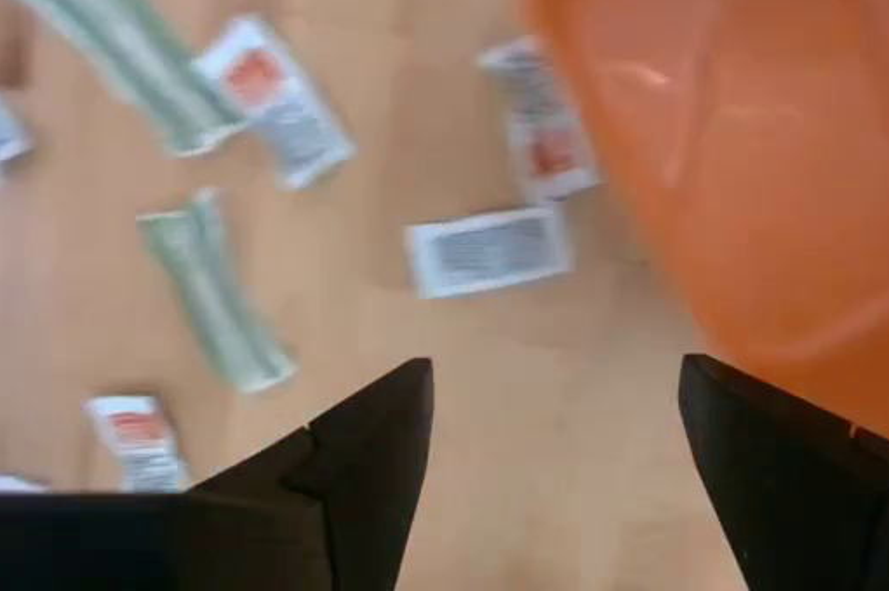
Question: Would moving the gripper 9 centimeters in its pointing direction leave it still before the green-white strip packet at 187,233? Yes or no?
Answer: Yes.

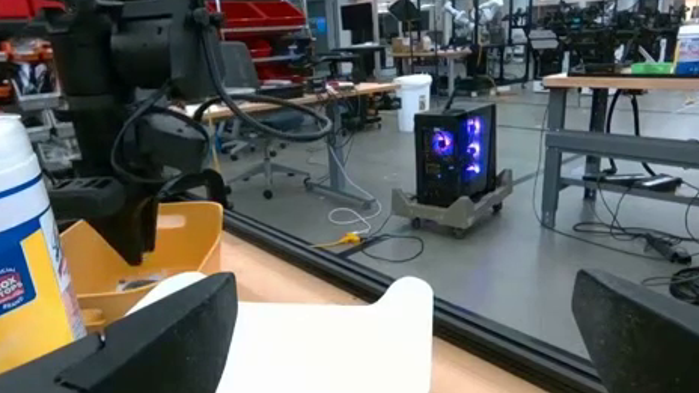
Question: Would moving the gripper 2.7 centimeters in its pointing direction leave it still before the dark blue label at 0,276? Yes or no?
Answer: Yes.

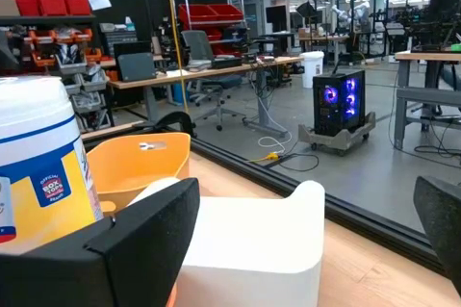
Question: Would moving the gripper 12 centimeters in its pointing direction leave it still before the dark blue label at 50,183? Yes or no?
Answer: No.

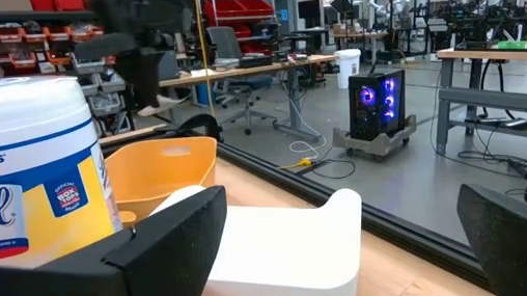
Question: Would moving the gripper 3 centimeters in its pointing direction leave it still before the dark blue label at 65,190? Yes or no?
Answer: Yes.

